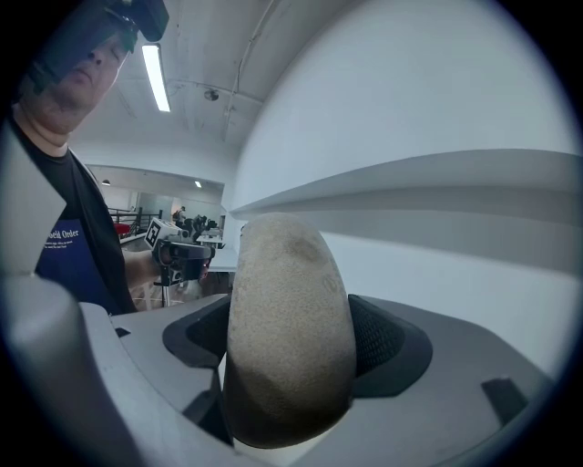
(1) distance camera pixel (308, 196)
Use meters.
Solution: About 0.672 m
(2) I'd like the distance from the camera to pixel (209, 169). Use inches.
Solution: About 113.1 in
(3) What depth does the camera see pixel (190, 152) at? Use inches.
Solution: About 103.0 in
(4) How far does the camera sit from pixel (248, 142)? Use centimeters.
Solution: About 204.8 cm
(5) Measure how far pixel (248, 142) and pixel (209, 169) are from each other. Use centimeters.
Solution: About 150.7 cm
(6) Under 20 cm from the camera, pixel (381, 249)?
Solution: No
